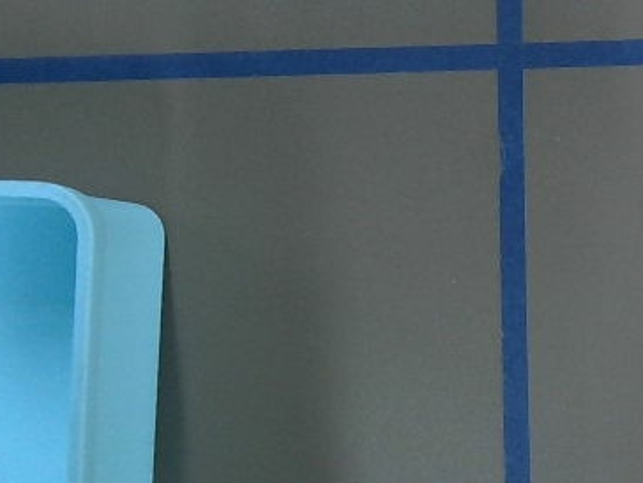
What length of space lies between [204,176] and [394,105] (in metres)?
0.083

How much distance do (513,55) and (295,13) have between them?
89 mm

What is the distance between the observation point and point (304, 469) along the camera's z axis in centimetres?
33.8

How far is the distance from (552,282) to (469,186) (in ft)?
0.167

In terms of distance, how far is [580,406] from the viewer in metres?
0.326

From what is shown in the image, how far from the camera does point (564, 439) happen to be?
328 mm

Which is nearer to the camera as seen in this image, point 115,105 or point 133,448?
point 133,448

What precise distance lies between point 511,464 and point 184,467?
133 mm

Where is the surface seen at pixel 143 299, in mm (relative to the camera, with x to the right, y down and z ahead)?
(-64, 21, 303)

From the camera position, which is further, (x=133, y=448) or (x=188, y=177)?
(x=188, y=177)

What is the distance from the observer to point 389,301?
33.1 centimetres

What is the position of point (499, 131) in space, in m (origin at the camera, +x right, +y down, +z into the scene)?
(0.071, -0.044, 0.322)

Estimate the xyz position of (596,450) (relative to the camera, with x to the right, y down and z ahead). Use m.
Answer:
(0.111, 0.084, 0.327)

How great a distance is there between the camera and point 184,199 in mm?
335

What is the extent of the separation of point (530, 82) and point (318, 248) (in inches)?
4.27

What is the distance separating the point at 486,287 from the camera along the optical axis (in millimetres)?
327

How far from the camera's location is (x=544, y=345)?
0.326 meters

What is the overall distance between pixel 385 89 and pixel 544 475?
0.168 metres

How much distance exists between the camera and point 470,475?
0.332 m

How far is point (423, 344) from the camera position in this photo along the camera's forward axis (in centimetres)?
33.0
